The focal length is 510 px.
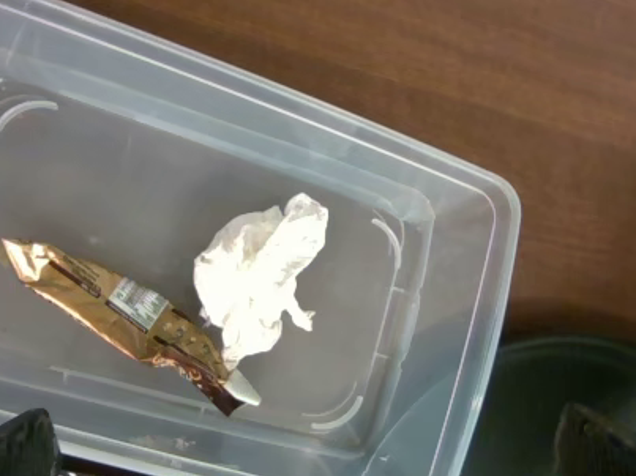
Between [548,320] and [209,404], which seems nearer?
[209,404]

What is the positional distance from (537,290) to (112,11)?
1.194 feet

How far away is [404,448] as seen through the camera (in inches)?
11.67

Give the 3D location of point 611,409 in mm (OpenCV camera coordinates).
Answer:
(225, 132, 390)

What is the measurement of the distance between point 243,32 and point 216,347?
0.718 feet

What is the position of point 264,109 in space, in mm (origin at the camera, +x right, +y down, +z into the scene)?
(-28, -68, 272)

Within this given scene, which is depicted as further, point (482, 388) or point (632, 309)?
point (632, 309)

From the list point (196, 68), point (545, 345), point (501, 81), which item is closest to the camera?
point (196, 68)

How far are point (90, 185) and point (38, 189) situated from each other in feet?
0.101

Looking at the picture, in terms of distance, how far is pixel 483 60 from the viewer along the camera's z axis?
404 millimetres

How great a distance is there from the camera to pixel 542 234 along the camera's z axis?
1.304 ft

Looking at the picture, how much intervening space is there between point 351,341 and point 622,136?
286 millimetres

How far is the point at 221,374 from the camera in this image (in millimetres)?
298

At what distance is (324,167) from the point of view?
34.9 cm

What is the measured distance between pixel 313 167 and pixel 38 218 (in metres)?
0.177

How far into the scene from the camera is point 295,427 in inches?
13.19

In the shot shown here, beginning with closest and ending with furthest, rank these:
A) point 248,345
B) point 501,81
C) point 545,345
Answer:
point 248,345 < point 545,345 < point 501,81

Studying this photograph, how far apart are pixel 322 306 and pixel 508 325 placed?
0.144 meters

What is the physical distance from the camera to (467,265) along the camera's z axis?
0.965ft

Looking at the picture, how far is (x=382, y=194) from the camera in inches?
14.12

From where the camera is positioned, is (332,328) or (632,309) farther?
(632,309)

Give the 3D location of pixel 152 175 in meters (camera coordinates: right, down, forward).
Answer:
(-0.108, -0.040, 0.332)

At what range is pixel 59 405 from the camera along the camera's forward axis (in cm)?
29.0
